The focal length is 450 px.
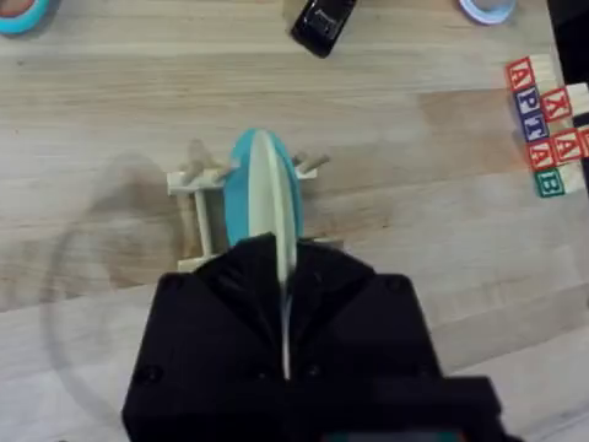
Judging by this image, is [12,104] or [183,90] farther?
[183,90]

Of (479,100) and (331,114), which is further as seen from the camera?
(479,100)

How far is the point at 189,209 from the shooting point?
1.178ft

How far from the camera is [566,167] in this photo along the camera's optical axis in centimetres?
47.7

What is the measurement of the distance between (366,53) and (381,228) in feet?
0.56

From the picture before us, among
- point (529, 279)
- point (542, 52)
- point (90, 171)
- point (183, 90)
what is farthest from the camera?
point (542, 52)

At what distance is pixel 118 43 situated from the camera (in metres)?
0.35

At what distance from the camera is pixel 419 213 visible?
0.44m

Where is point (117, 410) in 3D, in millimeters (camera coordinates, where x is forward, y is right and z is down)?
(324, -129, 138)

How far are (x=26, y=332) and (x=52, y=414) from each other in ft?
0.20

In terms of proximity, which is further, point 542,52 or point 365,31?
point 542,52

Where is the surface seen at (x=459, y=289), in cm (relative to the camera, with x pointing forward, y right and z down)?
(44.8, 16.2, 6.7)

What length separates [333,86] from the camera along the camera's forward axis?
420 millimetres

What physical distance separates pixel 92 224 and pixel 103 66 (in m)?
0.12

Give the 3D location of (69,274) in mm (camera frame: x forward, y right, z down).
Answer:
(322, -164, 39)

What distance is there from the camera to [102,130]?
340 millimetres

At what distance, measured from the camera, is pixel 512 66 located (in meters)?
0.49

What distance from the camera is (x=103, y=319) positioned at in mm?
327

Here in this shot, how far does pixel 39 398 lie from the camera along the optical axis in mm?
307

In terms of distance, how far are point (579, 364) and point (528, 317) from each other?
0.09 metres

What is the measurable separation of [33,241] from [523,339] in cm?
46.2

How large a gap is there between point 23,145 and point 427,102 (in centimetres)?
36.6

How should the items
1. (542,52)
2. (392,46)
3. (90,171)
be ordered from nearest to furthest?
(90,171) < (392,46) < (542,52)
